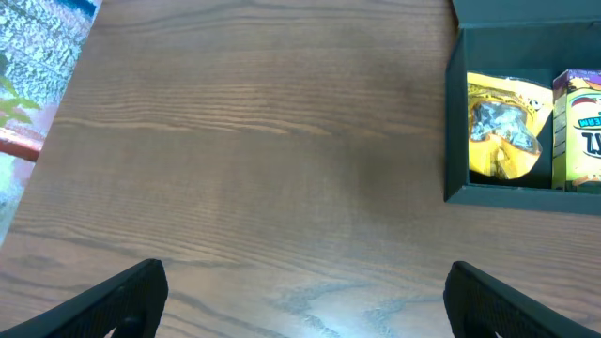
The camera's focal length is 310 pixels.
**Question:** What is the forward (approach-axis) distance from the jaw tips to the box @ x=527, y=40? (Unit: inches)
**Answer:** about 11.4 in

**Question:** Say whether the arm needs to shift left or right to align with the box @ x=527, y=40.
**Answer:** right

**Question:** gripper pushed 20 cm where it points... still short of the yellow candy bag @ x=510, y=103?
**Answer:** yes

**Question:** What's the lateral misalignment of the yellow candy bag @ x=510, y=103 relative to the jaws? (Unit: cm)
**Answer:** right: 22.2 cm

